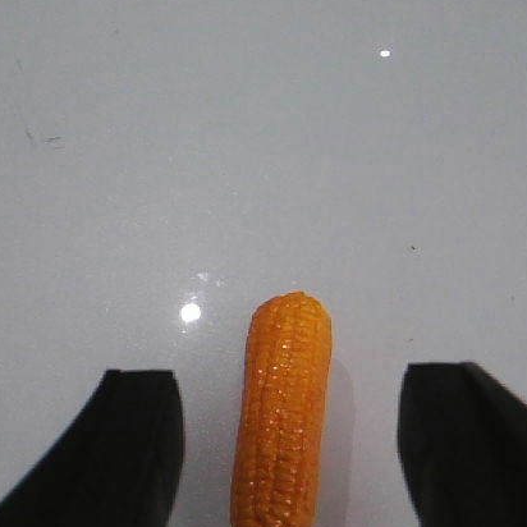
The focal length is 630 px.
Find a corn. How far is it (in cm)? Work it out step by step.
Pixel: (283, 424)
Edges: (240, 424), (324, 433)
Apparent span = sqrt((324 - 240)^2 + (433 - 424)^2) = 84 px
Physical span: about 4.0 cm
Depth = focal length * physical span / apparent span = 630 * 4.0 / 84 = 30.0 cm
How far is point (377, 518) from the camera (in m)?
0.30
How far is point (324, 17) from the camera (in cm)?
55.1
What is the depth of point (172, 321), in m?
0.38
